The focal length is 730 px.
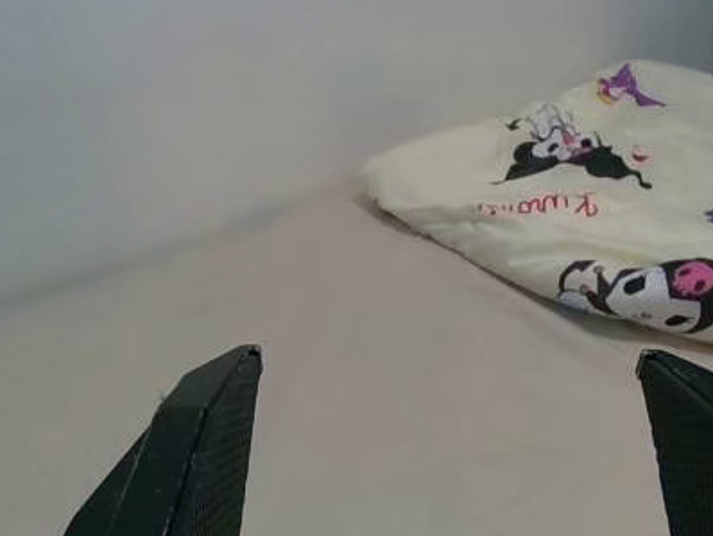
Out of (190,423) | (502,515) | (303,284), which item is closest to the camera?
(190,423)

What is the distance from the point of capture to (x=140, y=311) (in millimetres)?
861

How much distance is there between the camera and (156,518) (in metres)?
0.074

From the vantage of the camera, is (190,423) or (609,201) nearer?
(190,423)

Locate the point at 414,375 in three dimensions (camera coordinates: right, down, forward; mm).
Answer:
(62, 111, 744)

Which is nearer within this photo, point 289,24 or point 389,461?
point 389,461

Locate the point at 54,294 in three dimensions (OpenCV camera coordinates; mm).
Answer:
(-372, 33, 903)

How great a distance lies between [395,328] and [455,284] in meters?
0.110

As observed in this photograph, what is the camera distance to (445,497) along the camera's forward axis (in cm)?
60.6

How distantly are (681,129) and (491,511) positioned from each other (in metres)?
0.739

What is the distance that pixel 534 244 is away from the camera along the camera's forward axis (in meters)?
0.843

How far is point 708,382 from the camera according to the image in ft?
0.311

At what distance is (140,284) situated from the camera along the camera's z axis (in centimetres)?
90.8

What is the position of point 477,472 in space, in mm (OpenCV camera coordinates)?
(107, 180, 626)

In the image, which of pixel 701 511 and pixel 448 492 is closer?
pixel 701 511

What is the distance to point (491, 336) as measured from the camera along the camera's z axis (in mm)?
786

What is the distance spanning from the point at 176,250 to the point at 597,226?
0.541 m

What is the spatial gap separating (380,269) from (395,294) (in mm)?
57

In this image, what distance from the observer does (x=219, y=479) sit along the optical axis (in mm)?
89

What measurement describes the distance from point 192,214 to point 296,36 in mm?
272

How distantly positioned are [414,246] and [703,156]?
1.431ft

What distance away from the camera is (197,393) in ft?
0.305

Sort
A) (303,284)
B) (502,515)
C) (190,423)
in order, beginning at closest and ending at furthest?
(190,423)
(502,515)
(303,284)
